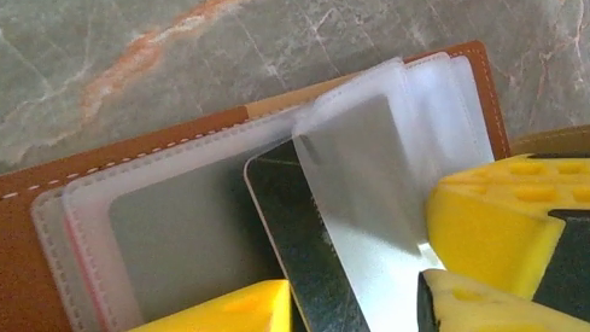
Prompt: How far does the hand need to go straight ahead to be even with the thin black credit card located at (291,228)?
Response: 1.0 centimetres.

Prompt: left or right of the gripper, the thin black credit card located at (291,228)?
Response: Left.

